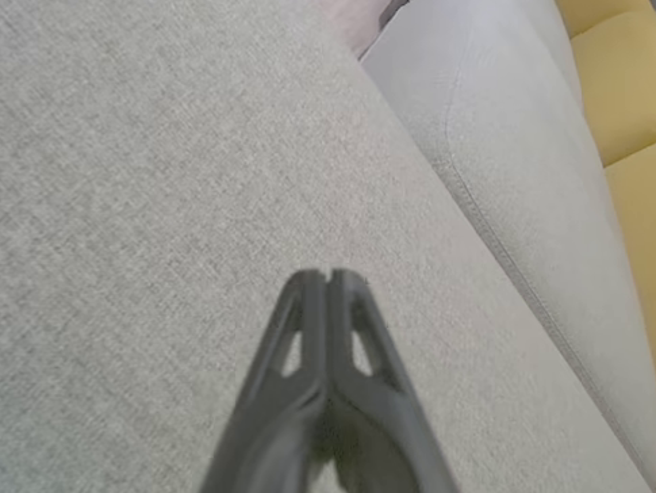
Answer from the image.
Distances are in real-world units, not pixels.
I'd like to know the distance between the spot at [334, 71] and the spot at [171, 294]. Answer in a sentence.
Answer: The spot at [171, 294] lies at a distance from the spot at [334, 71] of about 20.7cm.
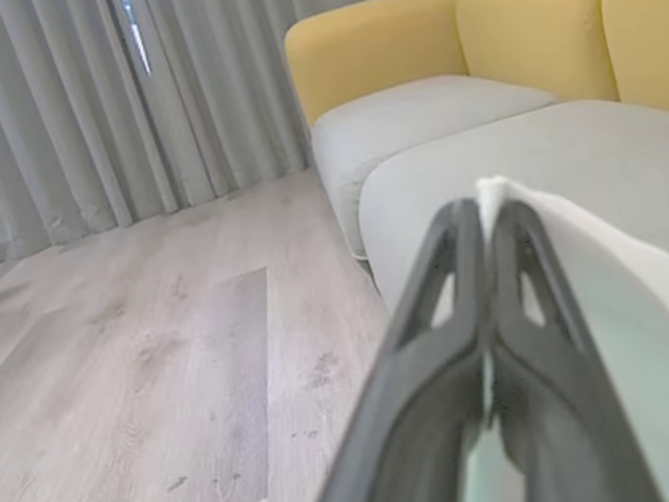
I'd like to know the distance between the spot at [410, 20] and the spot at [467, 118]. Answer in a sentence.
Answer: The spot at [467, 118] lies at a distance from the spot at [410, 20] of about 111.2cm.
